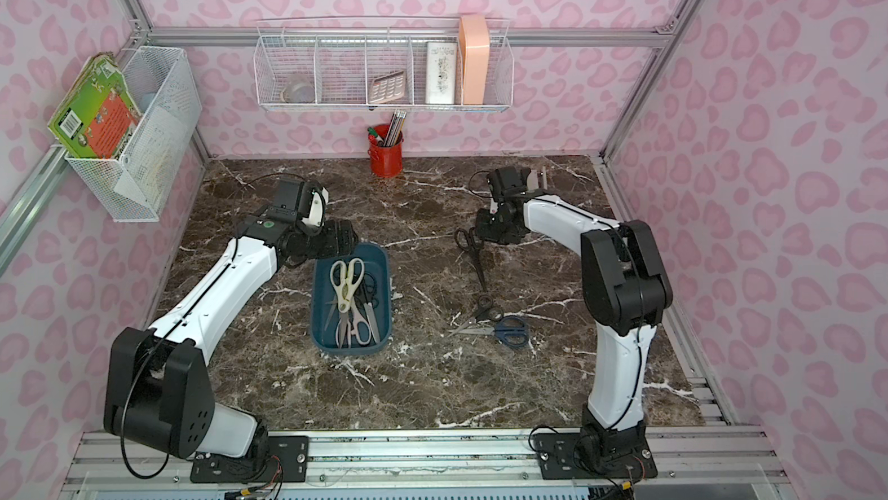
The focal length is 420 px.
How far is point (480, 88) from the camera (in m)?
0.908
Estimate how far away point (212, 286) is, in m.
0.508
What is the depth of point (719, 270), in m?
0.885
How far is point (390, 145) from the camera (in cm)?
114.8
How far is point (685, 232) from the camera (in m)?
0.973
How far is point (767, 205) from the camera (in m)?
0.770
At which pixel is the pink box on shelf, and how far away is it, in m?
(475, 40), 0.826 m
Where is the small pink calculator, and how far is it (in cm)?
(387, 88), 96.1 cm
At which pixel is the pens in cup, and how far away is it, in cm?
(396, 126), 113.9 cm
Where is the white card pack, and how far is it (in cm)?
(441, 57), 93.4 cm
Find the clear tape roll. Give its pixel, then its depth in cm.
(296, 93), 94.5 cm
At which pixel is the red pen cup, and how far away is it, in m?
(384, 162), 1.174 m
